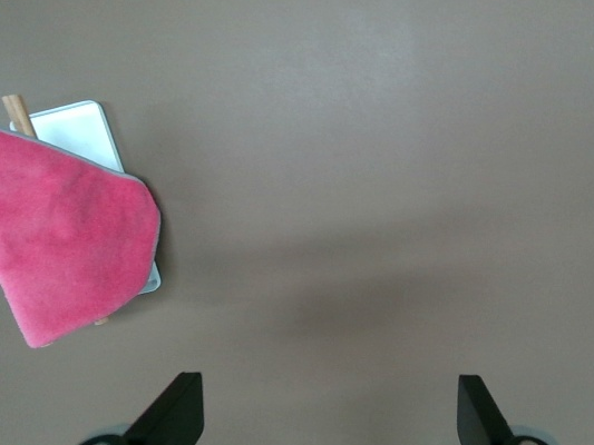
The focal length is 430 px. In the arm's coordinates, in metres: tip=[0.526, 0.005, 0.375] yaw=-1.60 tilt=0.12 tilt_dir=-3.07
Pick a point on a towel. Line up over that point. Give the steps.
Towel: pixel (72, 241)
Spot straight below the gripper: (347, 204)
Gap right in the image: about -0.286 m
Gap up in the image: about -0.016 m
Image right, in the arm's axes = (cos(yaw), sin(yaw)) = (cos(-1.60), sin(-1.60)) = (-0.029, -1.000)
Image up, in the arm's axes = (-sin(yaw), cos(yaw)) = (1.000, -0.029)
Move = gap right * image right + gap up * image up = -0.286 * (-0.029, -1.000) + (-0.016) * (1.000, -0.029) = (-0.008, 0.286) m
Goal = tip + move = (0.526, 0.005) + (-0.008, 0.286) = (0.518, 0.291) m
Length of the move = sqrt((-0.008)^2 + 0.286^2) = 0.286 m
Lined up already (within 0.02 m)? 0.286 >= 0.02, so no
